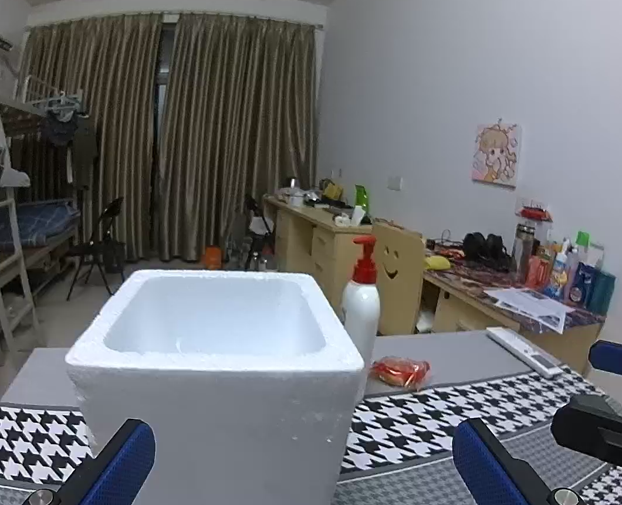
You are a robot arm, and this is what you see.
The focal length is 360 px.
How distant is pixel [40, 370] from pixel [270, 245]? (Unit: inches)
113.4 in

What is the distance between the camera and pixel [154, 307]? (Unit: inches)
11.8 in

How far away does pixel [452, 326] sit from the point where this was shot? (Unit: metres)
1.046 m

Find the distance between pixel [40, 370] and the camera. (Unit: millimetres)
376 mm

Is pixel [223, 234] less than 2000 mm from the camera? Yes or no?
no

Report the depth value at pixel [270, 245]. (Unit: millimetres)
3250 mm

